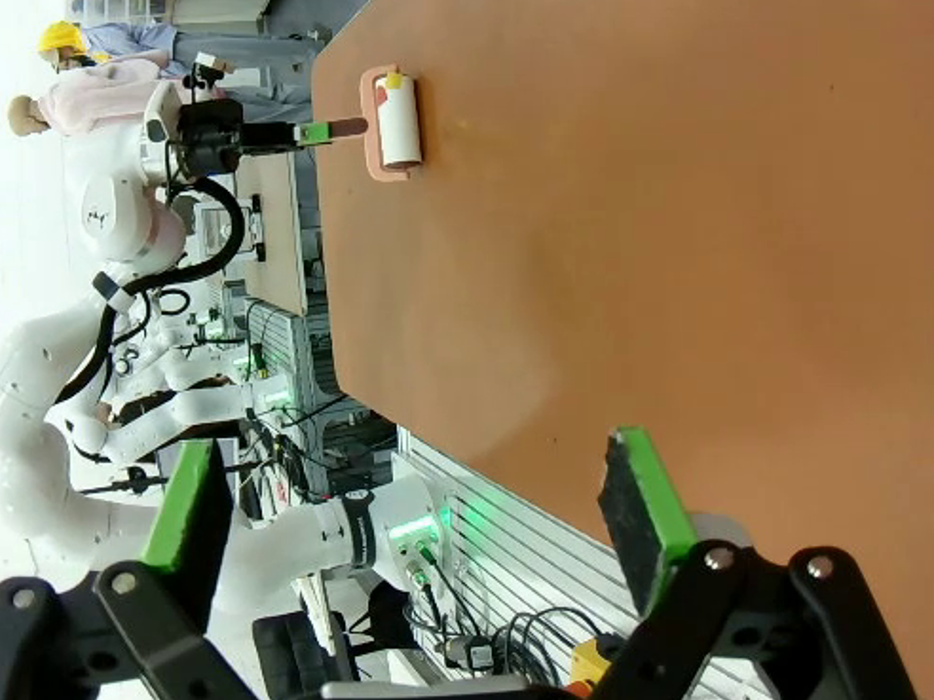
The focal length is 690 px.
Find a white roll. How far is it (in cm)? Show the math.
Location: (395, 109)
Edge pixels: (392, 72), (403, 167)
Span in the image = √((403 − 392)² + (167 − 72)²) = 96 px
Physical span ≈ 11.1 cm
Depth = focal length × physical span / span in the image = 690 × 11.1 / 96 = 79.8 cm
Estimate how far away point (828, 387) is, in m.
0.333
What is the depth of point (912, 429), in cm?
28.1
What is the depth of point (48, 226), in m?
3.426
